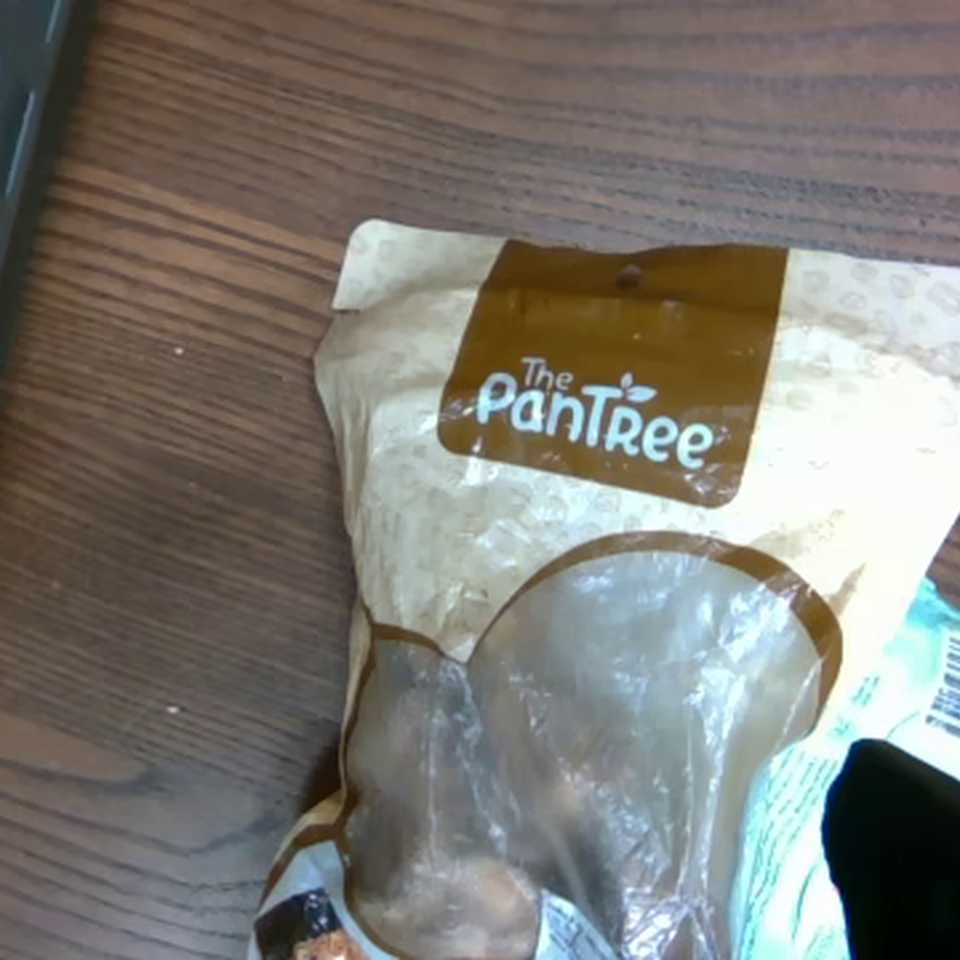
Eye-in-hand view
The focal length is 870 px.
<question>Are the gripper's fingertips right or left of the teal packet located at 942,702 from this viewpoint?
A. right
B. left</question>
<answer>B</answer>
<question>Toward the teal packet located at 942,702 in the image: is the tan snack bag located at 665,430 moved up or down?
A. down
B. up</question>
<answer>A</answer>
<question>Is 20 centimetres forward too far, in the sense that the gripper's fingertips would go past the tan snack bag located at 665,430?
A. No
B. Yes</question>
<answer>B</answer>
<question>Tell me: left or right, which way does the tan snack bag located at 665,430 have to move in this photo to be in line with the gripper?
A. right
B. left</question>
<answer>B</answer>
